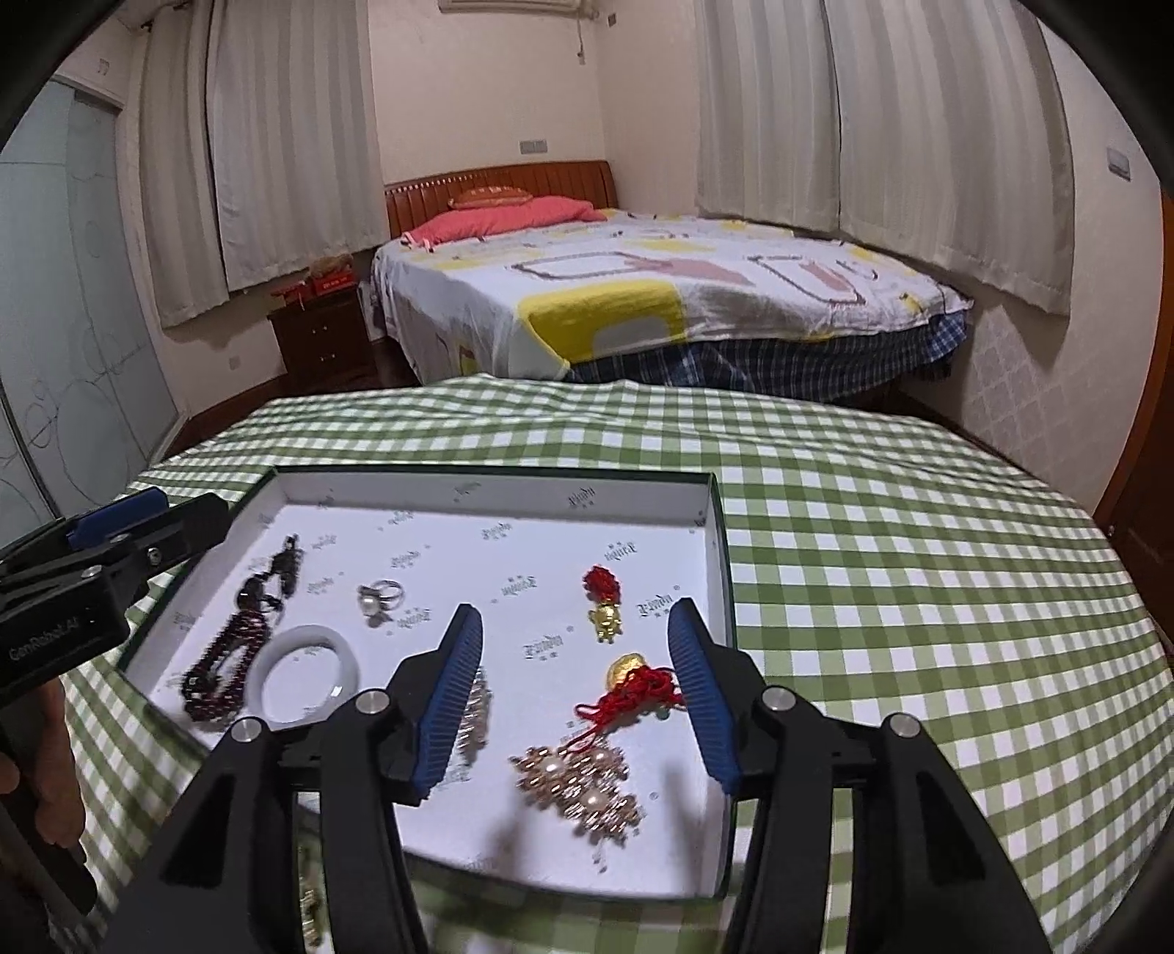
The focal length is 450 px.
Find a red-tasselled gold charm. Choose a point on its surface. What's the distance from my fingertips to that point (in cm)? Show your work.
Where the fingertips would meet: at (575, 627), depth ≈ 12.9 cm
Red-tasselled gold charm: at (601, 584), depth ≈ 22.3 cm
Ahead = object depth - fingertip depth = 22.3 - 12.9 = 9.4 cm
Right of the fingertips ≈ 1.3 cm
Down from the fingertips ≈ 0.4 cm
Straight-line distance = √(ahead² + right² + down²) = √(9.4² + 1.3² + 0.4²) = 9.5 cm
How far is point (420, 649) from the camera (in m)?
0.211
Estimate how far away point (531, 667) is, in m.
0.200
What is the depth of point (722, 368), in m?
0.603
